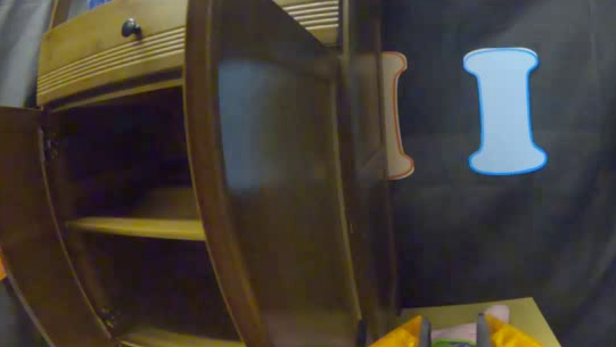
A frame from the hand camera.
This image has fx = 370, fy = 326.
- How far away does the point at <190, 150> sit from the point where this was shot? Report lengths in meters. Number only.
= 0.12
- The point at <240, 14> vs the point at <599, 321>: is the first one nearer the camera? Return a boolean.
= True
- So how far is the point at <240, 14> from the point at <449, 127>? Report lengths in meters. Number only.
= 0.68
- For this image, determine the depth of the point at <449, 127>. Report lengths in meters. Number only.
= 0.73
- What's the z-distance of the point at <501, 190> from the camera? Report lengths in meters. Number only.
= 0.72
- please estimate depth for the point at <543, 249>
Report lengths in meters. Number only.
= 0.73
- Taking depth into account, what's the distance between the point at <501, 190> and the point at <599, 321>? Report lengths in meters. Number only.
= 0.61
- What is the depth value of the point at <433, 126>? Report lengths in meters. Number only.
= 0.74
